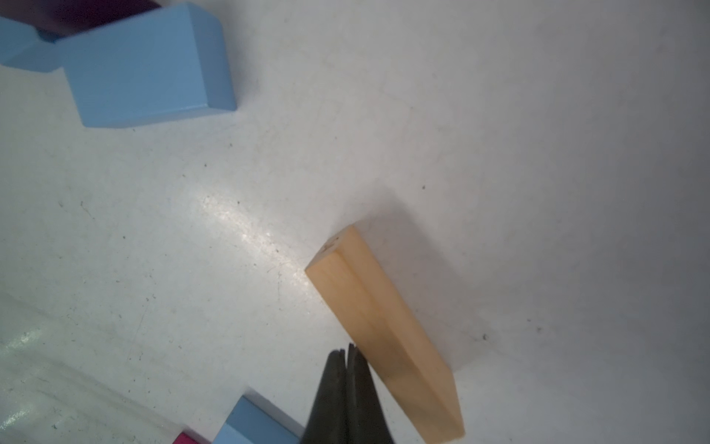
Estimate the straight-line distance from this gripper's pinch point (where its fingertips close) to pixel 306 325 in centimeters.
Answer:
3.0

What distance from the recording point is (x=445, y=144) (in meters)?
0.082

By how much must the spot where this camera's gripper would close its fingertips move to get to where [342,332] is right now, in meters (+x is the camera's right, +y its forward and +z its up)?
(-0.003, 0.017, 0.004)

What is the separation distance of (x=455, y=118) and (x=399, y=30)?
0.031 metres

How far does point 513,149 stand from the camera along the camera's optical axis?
0.078 meters

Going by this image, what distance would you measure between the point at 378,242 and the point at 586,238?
68 millimetres

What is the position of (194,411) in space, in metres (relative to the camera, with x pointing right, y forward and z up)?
(-0.096, 0.155, -0.110)

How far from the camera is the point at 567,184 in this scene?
7.8 cm

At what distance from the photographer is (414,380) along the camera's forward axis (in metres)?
0.081

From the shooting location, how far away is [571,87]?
7.1 cm

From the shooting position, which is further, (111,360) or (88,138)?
(111,360)

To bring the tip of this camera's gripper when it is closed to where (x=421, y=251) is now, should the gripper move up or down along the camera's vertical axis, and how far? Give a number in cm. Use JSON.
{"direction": "up", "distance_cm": 4.0}

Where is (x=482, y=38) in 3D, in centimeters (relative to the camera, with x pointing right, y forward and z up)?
(3.9, 7.2, 5.0)

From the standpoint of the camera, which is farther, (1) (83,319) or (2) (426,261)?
(1) (83,319)

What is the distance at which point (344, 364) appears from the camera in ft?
0.282

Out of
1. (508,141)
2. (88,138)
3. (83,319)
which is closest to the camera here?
(508,141)

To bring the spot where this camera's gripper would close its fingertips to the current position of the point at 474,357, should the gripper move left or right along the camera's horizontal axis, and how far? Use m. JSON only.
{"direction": "right", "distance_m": 0.051}

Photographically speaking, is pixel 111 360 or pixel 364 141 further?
pixel 111 360

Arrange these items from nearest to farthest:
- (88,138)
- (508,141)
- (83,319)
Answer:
(508,141), (88,138), (83,319)

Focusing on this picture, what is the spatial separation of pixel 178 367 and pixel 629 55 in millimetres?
227

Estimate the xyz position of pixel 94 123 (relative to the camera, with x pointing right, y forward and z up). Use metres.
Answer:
(-0.095, 0.093, 0.034)

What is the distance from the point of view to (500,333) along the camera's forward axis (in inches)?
3.79

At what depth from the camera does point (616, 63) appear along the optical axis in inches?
2.66

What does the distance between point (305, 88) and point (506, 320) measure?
108 mm

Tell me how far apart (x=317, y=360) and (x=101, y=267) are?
0.128 m

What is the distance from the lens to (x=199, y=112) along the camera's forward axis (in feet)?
0.292

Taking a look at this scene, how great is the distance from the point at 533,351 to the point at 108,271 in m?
0.208
